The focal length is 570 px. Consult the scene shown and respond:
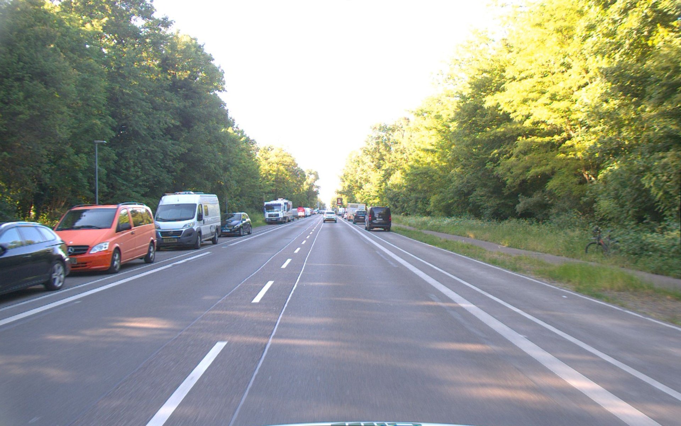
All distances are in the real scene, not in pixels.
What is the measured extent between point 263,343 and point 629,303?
7.10 meters

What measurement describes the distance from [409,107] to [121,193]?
31.5 m

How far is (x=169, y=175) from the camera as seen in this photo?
1605 inches

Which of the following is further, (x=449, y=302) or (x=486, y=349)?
(x=449, y=302)

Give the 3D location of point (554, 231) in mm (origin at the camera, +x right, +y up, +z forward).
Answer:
(9615, -966, 26359)

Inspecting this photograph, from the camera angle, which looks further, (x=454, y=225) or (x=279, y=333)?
(x=454, y=225)

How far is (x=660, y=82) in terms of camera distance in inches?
738

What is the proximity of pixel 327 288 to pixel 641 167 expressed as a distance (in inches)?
509

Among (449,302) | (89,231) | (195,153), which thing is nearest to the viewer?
(449,302)

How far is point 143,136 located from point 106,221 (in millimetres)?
21749

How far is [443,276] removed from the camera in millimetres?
13906

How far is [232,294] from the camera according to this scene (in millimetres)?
10603

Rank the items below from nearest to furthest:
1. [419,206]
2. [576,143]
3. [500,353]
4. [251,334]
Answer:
[500,353] → [251,334] → [576,143] → [419,206]

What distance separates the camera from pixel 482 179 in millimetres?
33813

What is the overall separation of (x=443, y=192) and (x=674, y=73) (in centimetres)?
3659

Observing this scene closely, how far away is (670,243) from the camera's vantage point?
15.3 m

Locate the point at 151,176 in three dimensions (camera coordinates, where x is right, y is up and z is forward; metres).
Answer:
(-12.80, 2.06, 37.75)

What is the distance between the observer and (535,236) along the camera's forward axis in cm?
2676

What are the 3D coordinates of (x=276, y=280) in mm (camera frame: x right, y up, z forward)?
(-1546, -1491, 12711)

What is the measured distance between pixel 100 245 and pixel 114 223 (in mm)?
882

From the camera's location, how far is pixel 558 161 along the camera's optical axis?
29.0m

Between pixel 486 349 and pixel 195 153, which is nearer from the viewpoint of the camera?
pixel 486 349

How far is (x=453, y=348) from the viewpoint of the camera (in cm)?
648
